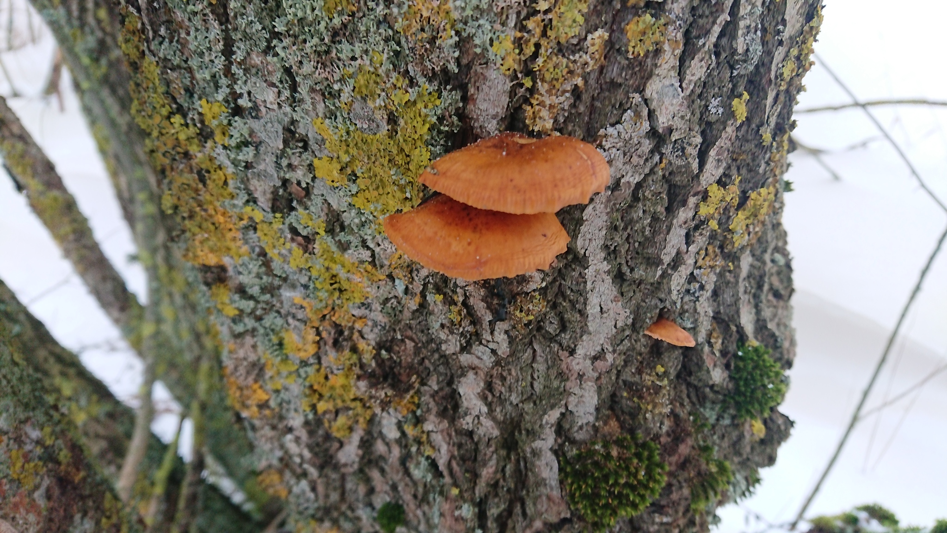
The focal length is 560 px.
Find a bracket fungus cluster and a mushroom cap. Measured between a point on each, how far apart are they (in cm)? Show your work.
Bracket fungus cluster: pixel (499, 205), depth: about 15.9 cm
Mushroom cap: pixel (520, 174), depth: about 16.0 cm
Difference in the image plane: about 1.1 cm
Depth difference = 16.0 - 15.9 = 0.1 cm
Straight-line distance = sqrt(difference in the image plane^2 + depth difference^2) = sqrt(1.1^2 + 0.1^2) = 1.1 cm
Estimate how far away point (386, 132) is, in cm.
19.2
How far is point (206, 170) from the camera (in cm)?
22.2
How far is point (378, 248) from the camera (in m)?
0.218
